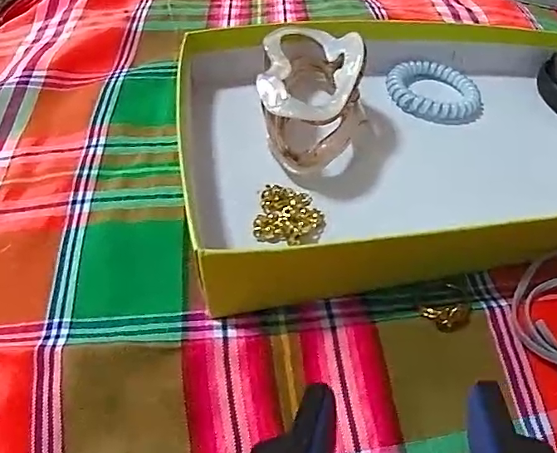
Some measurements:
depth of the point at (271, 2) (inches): 13.2
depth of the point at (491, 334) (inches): 6.7
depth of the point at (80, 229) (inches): 7.9
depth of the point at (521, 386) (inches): 6.2
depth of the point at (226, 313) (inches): 6.9
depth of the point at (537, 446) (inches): 3.2
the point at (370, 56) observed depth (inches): 10.8
